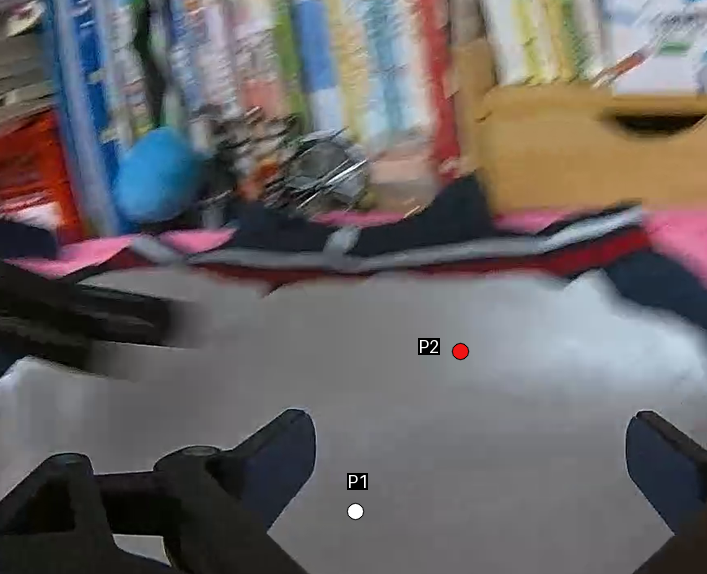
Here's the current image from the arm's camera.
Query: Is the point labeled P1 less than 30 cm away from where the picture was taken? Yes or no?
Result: Yes.
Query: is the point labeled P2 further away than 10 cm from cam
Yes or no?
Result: Yes.
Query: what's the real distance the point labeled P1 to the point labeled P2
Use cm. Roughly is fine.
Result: 8 cm.
